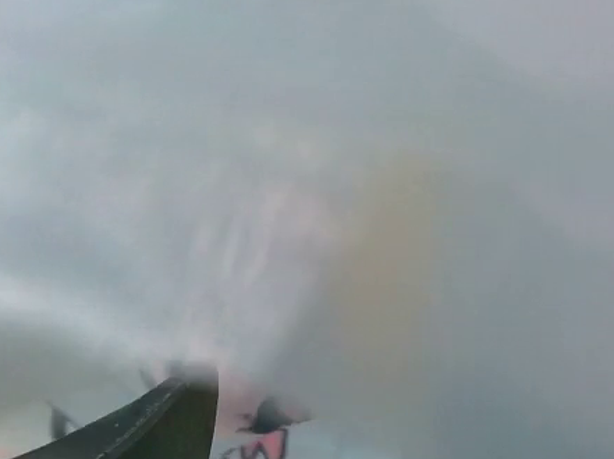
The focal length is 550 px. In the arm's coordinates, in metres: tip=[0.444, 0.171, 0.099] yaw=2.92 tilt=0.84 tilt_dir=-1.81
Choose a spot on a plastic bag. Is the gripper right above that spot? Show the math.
Plastic bag: pixel (564, 266)
Spot straight below the gripper: (316, 338)
Offset right in the picture ≈ 0.095 m
Offset up in the picture ≈ 0.026 m
Picture right, in the arm's axes = (cos(yaw), sin(yaw)) = (cos(2.92), sin(2.92)) = (-0.976, 0.220)
Picture up, in the arm's axes = (-sin(yaw), cos(yaw)) = (-0.220, -0.976)
Move = offset right · picture right + offset up · picture up = 0.095 · (-0.976, 0.220) + 0.026 · (-0.220, -0.976) = (-0.098, -0.004) m
New position = tip + move = (0.444, 0.171) + (-0.098, -0.004) = (0.346, 0.167) m
Distance to move = √((-0.098)² + (-0.004)²) = 0.098 m
Lined up (within 0.02 m)? 0.098 ≥ 0.02, so no
